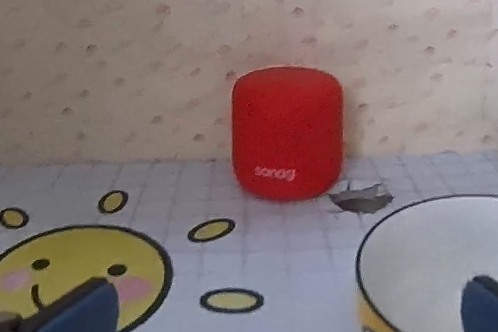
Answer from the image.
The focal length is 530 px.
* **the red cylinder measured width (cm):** 7.4
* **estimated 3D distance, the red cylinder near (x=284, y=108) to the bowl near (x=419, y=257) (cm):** 14.8
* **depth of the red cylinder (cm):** 33.3
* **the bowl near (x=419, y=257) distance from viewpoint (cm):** 21.9
